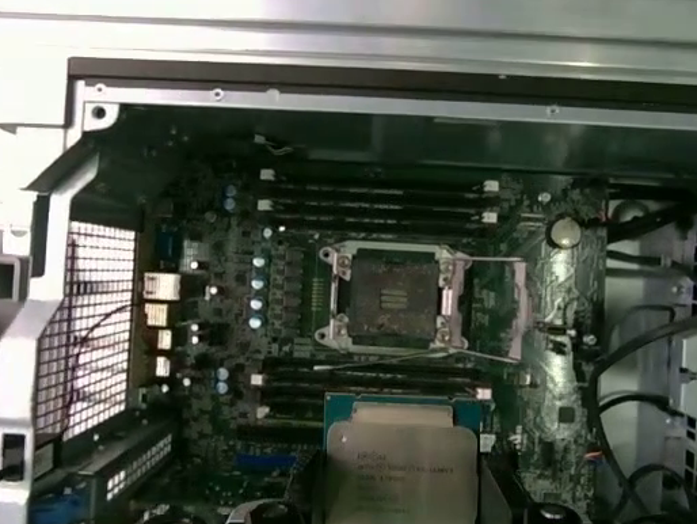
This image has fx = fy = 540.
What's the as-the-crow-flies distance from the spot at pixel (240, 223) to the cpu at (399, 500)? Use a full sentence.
The segment joining the spot at pixel (240, 223) and the cpu at (399, 500) has a length of 25.7cm.
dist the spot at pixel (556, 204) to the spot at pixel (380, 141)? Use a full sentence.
The 3D distance between the spot at pixel (556, 204) and the spot at pixel (380, 141) comes to 13.7cm.
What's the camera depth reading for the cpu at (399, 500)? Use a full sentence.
The cpu at (399, 500) is at a depth of 15.1cm.
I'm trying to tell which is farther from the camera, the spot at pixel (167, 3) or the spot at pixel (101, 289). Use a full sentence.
Between the spot at pixel (167, 3) and the spot at pixel (101, 289), the greater distance from the camera belongs to the spot at pixel (167, 3).
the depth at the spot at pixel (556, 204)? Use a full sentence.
The picture puts the spot at pixel (556, 204) at a depth of 36.1cm.
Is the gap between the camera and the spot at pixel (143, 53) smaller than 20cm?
nope
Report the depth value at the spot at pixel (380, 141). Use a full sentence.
As far as I can tell, the spot at pixel (380, 141) is 30.8cm from the camera.
